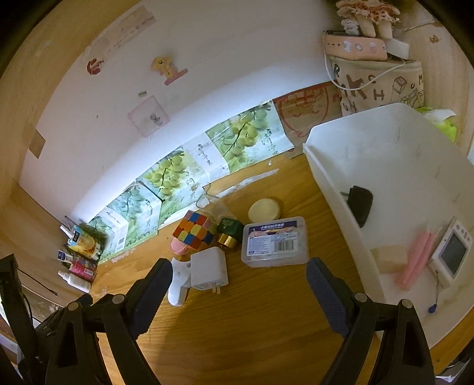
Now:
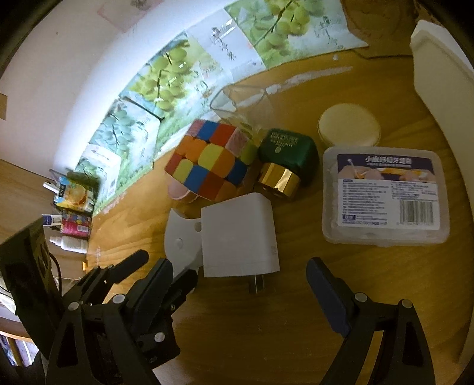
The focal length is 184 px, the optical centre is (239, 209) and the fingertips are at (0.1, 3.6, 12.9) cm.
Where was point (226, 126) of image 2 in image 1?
[203, 216]
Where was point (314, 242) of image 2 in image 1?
[245, 269]
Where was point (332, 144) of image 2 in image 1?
[251, 221]
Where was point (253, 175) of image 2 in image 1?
[215, 239]
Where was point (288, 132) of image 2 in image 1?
[230, 219]
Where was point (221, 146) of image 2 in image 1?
[200, 225]
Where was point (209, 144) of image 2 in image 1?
[195, 224]
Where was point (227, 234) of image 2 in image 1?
[203, 265]
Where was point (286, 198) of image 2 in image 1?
[230, 249]
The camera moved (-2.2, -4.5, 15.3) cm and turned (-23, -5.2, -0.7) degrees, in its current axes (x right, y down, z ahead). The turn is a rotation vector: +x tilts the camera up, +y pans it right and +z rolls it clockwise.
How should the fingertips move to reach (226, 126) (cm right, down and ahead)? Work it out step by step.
In image 1: (203, 216)
Lens distortion: too large to triangulate
Estimated depth ≈ 12.0 cm
Right of the camera ≈ -1.0 cm
Down from the camera ≈ -5.9 cm
From the fingertips = (right, down, depth) − fingertips = (-1.0, -5.9, 12.0) − (0.1, 3.6, 12.9) = (-1.1, -9.5, -0.9) cm
Between the fingers? no
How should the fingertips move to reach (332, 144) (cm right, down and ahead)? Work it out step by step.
In image 1: (251, 221)
Lens distortion: too large to triangulate
Estimated depth ≈ 11.8 cm
Right of the camera ≈ 6.9 cm
Down from the camera ≈ -4.9 cm
From the fingertips = (right, down, depth) − fingertips = (6.9, -4.9, 11.8) − (0.1, 3.6, 12.9) = (6.8, -8.5, -1.1) cm
Between the fingers? no
